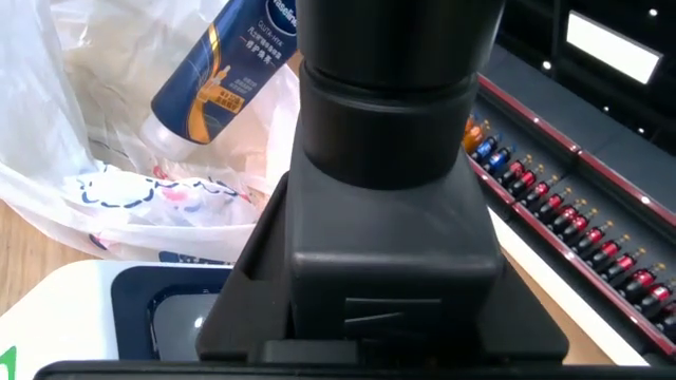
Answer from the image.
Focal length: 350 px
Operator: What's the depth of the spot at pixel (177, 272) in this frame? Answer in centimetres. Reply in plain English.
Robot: I'd estimate 13 cm.
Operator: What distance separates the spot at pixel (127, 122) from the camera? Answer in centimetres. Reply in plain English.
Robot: The spot at pixel (127, 122) sits about 28 cm away.
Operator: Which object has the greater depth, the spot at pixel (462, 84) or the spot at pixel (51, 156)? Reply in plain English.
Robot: The spot at pixel (51, 156).
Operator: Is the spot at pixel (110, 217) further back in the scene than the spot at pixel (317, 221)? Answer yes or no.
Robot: Yes.
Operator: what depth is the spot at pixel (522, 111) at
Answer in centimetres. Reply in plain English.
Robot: Maybe 209 cm.
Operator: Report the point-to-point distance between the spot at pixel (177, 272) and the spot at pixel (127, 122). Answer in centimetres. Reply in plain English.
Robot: Looks like 20 cm.
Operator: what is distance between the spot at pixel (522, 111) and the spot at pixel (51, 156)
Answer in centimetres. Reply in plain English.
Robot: It's about 236 cm.
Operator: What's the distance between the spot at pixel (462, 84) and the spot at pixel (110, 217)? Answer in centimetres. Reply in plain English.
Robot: I'd say 16 cm.
